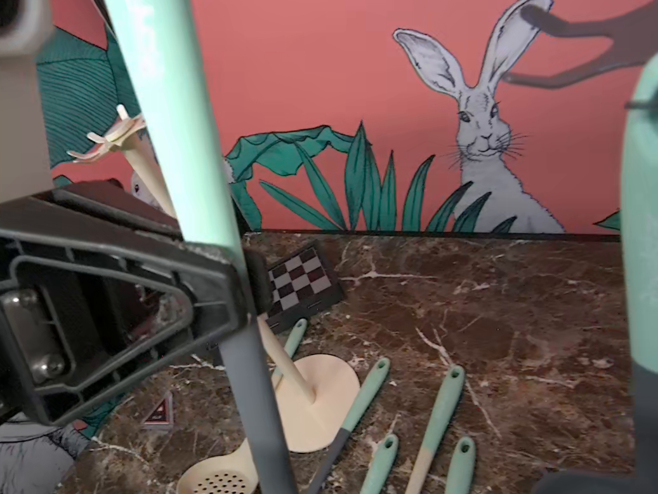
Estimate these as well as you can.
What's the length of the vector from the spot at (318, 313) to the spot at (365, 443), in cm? About 22.2 cm
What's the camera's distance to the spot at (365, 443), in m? About 0.511 m
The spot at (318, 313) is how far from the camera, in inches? About 27.2 in
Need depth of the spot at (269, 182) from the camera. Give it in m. About 0.867 m
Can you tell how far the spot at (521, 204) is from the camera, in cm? About 67.6 cm
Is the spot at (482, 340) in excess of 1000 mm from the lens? No
